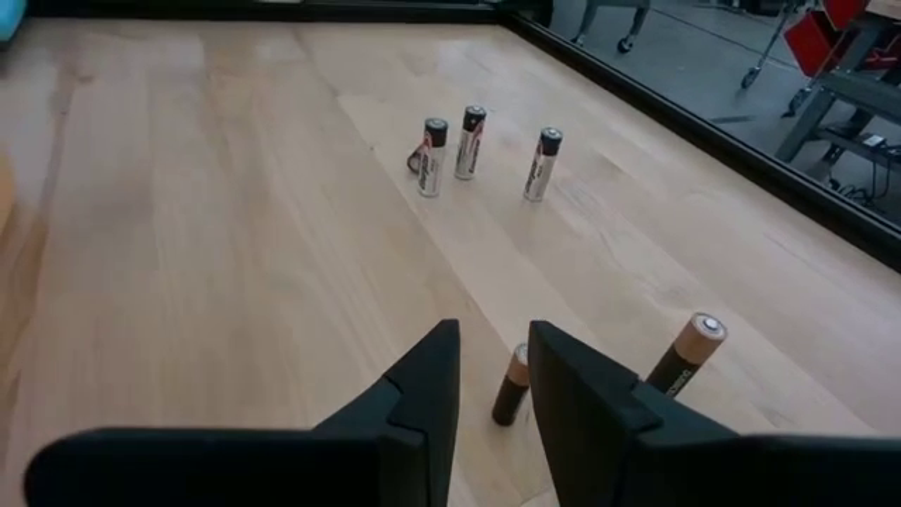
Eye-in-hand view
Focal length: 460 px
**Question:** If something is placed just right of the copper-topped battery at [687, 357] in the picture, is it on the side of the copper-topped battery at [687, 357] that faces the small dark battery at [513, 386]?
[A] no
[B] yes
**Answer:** [A]

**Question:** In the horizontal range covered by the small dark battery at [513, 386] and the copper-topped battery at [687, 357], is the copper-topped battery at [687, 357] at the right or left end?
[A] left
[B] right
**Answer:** [B]

